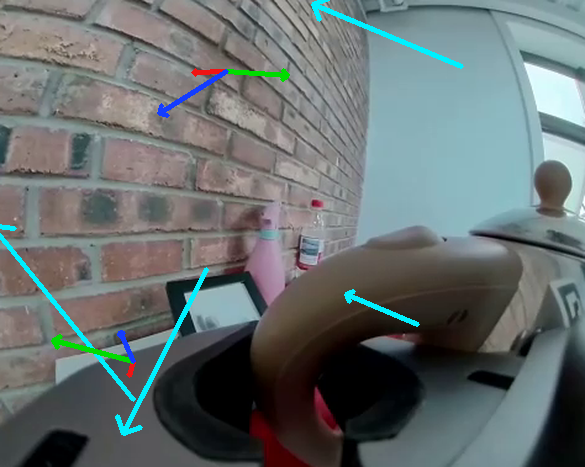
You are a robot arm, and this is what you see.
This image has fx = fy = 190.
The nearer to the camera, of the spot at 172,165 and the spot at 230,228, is the spot at 172,165.
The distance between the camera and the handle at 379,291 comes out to 56 mm.
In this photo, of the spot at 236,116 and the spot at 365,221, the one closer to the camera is the spot at 236,116.
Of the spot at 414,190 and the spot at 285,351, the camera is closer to the spot at 285,351.
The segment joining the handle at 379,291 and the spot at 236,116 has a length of 323 mm.
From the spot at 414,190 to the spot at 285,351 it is 1199 mm.
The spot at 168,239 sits 217 mm from the camera.
